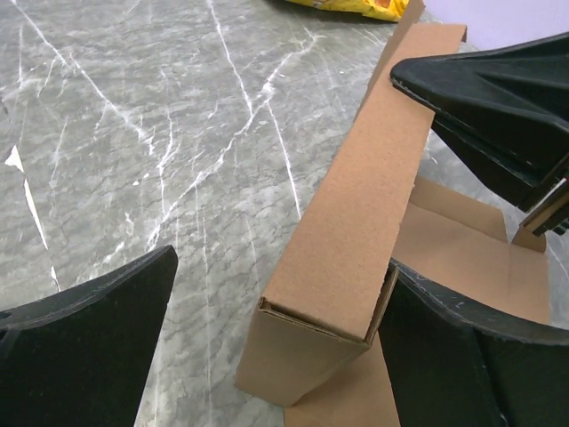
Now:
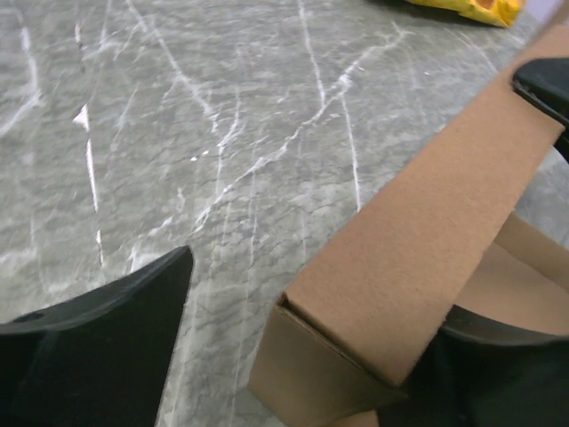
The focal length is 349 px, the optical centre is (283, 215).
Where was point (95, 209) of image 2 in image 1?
[45, 247]
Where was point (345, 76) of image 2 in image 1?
[268, 85]
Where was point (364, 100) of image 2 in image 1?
[289, 105]
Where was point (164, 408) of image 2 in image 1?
[146, 417]
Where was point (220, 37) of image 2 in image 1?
[142, 62]
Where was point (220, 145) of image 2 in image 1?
[160, 166]
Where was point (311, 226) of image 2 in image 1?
[257, 227]
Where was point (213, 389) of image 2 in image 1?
[190, 390]
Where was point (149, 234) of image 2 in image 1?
[104, 261]
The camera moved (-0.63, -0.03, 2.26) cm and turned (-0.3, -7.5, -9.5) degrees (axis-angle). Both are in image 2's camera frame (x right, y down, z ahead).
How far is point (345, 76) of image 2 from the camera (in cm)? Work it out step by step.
In image 1: (268, 85)
Lens distortion: small
Corrected for the turn = (268, 85) rotated by (0.3, 7.5, 9.5) degrees = (336, 85)
Shift in x = 336 − 345 = -9 px, too small to triangulate
Estimated depth ≈ 34.2 cm
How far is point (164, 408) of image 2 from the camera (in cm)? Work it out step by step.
In image 1: (146, 417)
Lens distortion: small
Corrected for the turn = (146, 417) rotated by (0.3, 7.5, 9.5) degrees = (167, 385)
Shift in y = 385 − 408 = -23 px
Pixels from centre = 385 − 215 = 170 px
Depth = (focal length × move down − pixels from centre × move ahead) / shift = (349 × (-0.03) − 170 × 2.26) / (-23) = (-10.47 − 384.2) / (-23) = -394.67 / (-23) = 17.2 cm
